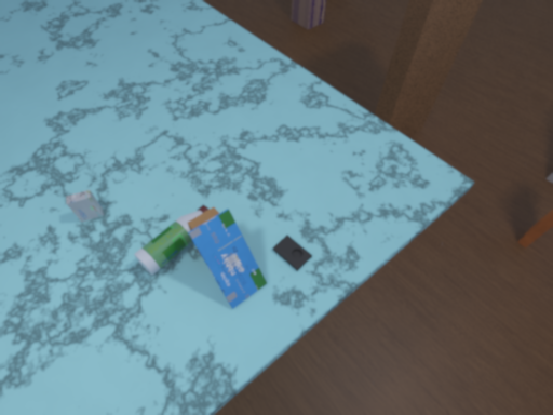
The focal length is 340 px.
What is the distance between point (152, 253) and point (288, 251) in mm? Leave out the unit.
231
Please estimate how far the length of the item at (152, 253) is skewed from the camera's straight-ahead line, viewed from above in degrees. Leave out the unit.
40
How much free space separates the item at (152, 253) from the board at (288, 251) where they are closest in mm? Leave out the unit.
127
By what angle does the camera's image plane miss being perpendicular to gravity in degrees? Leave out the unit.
36
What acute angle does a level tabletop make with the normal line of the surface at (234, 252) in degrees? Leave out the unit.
40
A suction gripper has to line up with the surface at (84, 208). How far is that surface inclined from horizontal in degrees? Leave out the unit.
90
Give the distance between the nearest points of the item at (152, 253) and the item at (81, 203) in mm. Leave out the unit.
136
